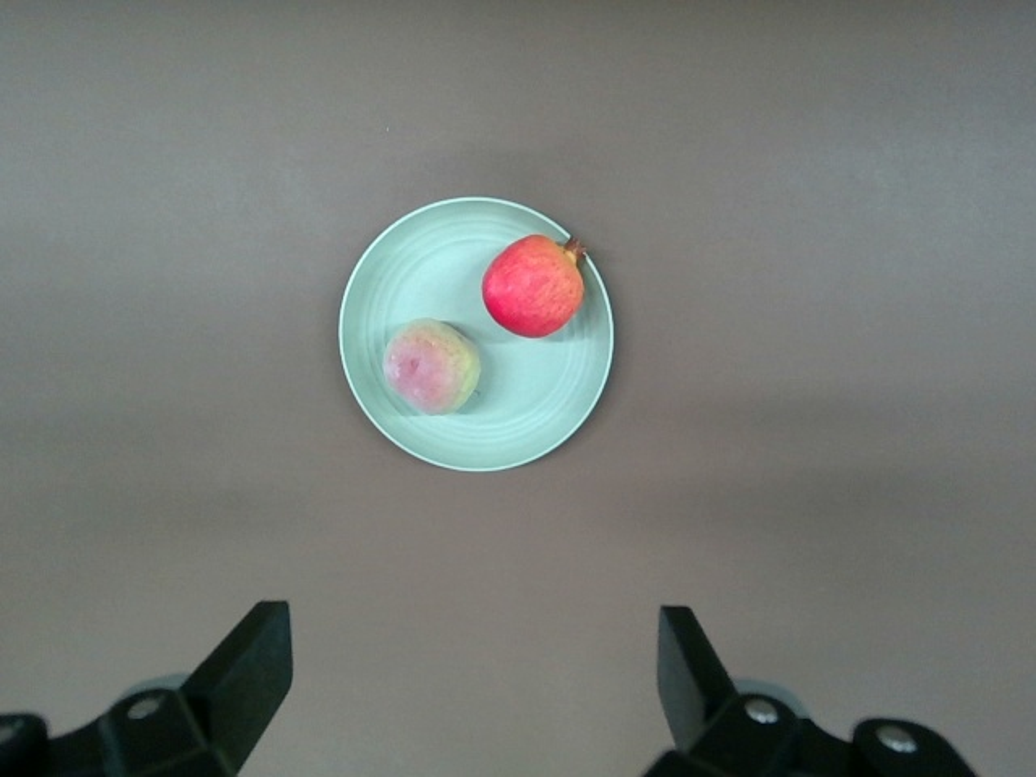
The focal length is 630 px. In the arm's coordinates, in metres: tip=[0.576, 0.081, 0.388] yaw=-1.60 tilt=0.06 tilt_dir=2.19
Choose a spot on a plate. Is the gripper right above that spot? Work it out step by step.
Plate: pixel (533, 397)
Where the gripper would land: (526, 393)
Error right in the image ≈ 0.006 m
Error up in the image ≈ -0.004 m
Image right, in the arm's axes = (cos(yaw), sin(yaw)) = (cos(-1.60), sin(-1.60)) = (-0.029, -1.000)
Image up, in the arm's axes = (-sin(yaw), cos(yaw)) = (1.000, -0.029)
Move = error right * image right + error up * image up = 0.006 * (-0.029, -1.000) + (-0.004) * (1.000, -0.029) = (-0.004, -0.006) m
New position = tip + move = (0.576, 0.081) + (-0.004, -0.006) = (0.572, 0.075) m
Length of the move = sqrt((-0.004)^2 + (-0.006)^2) = 0.007 m
Lined up (within 0.02 m)? 0.007 < 0.02, so yes
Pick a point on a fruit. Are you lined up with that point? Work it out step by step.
Fruit: pixel (533, 284)
Where the gripper would land: (526, 393)
Error right in the image ≈ 0.008 m
Error up in the image ≈ 0.091 m
Image right, in the arm's axes = (cos(yaw), sin(yaw)) = (cos(-1.60), sin(-1.60)) = (-0.029, -1.000)
Image up, in the arm's axes = (-sin(yaw), cos(yaw)) = (1.000, -0.029)
Move = error right * image right + error up * image up = 0.008 * (-0.029, -1.000) + 0.091 * (1.000, -0.029) = (0.091, -0.011) m
New position = tip + move = (0.576, 0.081) + (0.091, -0.011) = (0.667, 0.070) m
Length of the move = sqrt(0.091^2 + (-0.011)^2) = 0.092 m
Lined up (within 0.02 m)? 0.092 >= 0.02, so no
